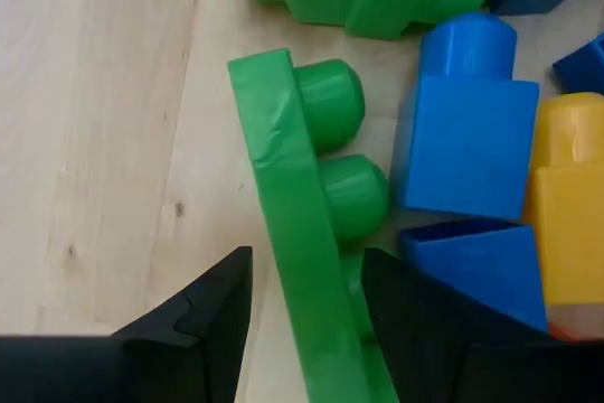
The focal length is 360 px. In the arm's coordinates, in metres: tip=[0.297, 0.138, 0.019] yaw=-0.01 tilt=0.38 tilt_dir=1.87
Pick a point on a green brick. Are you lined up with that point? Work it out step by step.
Green brick: pixel (302, 242)
Going straight down, the gripper lands at: (311, 268)
Error right in the picture ≈ -0.002 m
Error up in the picture ≈ 0.009 m
Picture right, in the arm's axes = (cos(yaw), sin(yaw)) = (cos(-0.01), sin(-0.01)) = (1.000, -0.010)
Picture up, in the arm's axes = (-sin(yaw), cos(yaw)) = (0.010, 1.000)
Move = error right · picture right + error up · picture up = -0.002 · (1.000, -0.010) + 0.009 · (0.010, 1.000) = (-0.002, 0.009) m
Target = tip + move = (0.297, 0.138) + (-0.002, 0.009) = (0.295, 0.147) m
Length of the move = √((-0.002)² + 0.009²) = 0.009 m
Lined up (within 0.02 m)? 0.009 < 0.02, so yes
